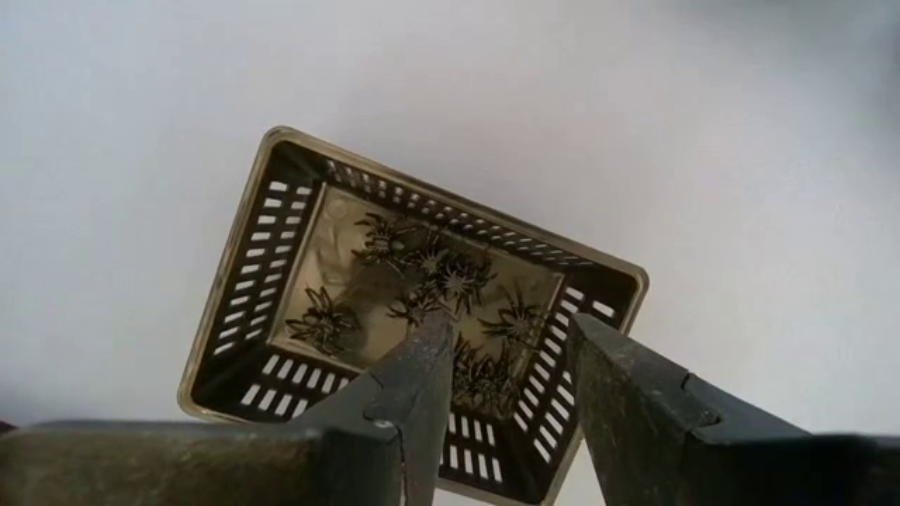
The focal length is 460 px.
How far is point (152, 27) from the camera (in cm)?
19.6
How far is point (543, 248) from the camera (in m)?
0.19
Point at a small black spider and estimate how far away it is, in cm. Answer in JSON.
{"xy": [521, 323], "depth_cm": 23.2}
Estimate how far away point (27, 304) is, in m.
0.21
